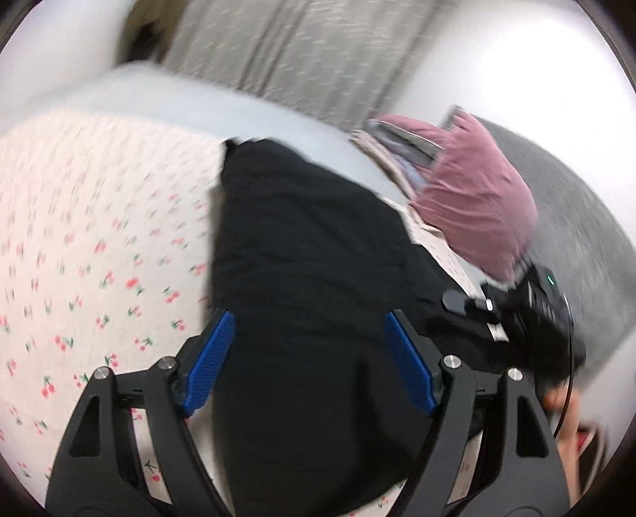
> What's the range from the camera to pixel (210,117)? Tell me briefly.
Depth: 21.8 in.
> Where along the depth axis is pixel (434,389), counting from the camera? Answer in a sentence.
The camera is 2.5 in from pixel (434,389).
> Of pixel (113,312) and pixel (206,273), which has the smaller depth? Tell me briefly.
Pixel (113,312).
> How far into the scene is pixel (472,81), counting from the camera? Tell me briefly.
Approximately 48.4 in.
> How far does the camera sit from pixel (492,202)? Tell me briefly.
Roughly 21.7 in.
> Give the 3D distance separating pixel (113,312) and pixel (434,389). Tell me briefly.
7.8 in or so.
